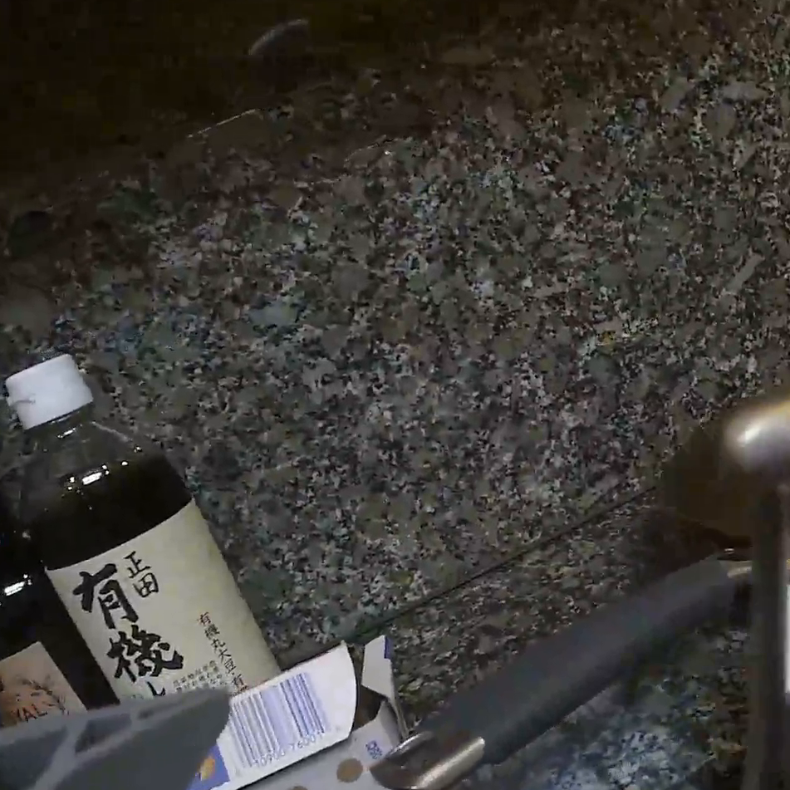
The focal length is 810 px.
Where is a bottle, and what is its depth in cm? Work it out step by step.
Position in the image: (107, 511)
Endpoints: (49, 574), (192, 501)
Apparent size = √((192 − 49)² + (574 − 501)²) = 161 px
Actual size ≈ 6.4 cm
Depth = focal length × actual size / apparent size = 810 × 6.4 / 161 = 32.2 cm
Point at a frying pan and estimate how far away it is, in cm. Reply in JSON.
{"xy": [498, 723], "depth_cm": 22.5}
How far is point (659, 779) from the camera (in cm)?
27.5
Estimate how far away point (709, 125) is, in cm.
48.6
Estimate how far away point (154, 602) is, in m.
0.318
